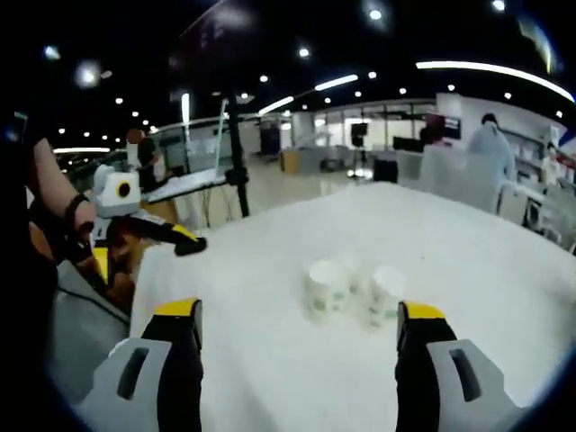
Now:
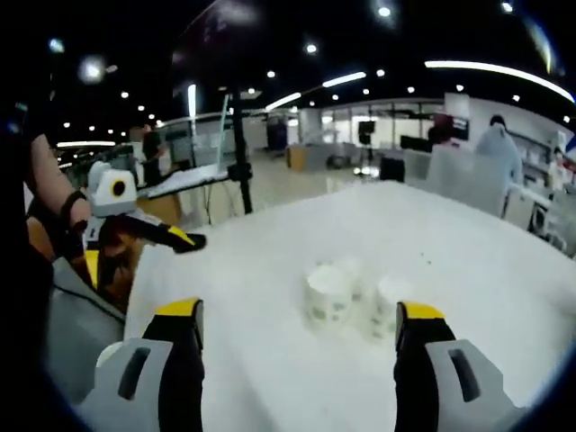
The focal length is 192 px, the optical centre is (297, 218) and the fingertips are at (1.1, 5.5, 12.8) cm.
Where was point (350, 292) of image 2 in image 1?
[348, 284]
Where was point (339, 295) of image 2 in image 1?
[338, 287]
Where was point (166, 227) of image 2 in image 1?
[170, 226]
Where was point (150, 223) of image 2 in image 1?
[155, 223]
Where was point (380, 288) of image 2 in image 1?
[376, 279]
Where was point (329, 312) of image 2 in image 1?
[329, 303]
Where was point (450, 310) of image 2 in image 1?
[446, 302]
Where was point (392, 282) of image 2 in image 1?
[387, 273]
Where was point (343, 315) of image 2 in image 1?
[342, 305]
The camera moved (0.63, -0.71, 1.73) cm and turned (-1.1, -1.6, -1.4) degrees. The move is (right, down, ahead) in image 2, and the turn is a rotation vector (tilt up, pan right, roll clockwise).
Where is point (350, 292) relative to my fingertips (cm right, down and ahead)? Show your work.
In image 1: (348, 284)
Lens distortion: too large to triangulate
Depth by eye ~ 20.5 cm
Right of the camera ~ 6.1 cm
Down from the camera ~ 8.5 cm
From the fingertips = (right, down, depth) - fingertips = (6.1, 8.5, 20.5) - (1.1, 5.5, 12.8) = (5.0, 3.0, 7.7) cm
Between the fingers? no
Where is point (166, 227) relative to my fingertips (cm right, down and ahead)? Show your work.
In image 1: (170, 226)
Lens distortion: too large to triangulate
Depth by eye ~ 23.4 cm
Right of the camera ~ -19.5 cm
Down from the camera ~ 1.2 cm
From the fingertips = (right, down, depth) - fingertips = (-19.5, 1.2, 23.4) - (1.1, 5.5, 12.8) = (-20.6, -4.3, 10.6) cm
Between the fingers? no
